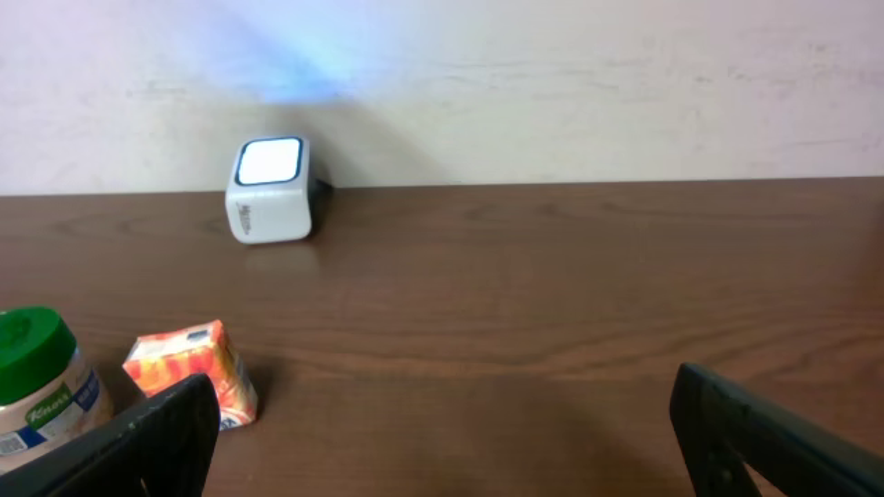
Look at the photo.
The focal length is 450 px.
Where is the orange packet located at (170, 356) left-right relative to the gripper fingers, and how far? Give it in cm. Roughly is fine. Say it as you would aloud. left fifteen centimetres
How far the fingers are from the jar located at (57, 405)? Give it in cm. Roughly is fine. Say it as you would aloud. twenty-nine centimetres
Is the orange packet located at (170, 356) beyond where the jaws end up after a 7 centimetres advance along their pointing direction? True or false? true
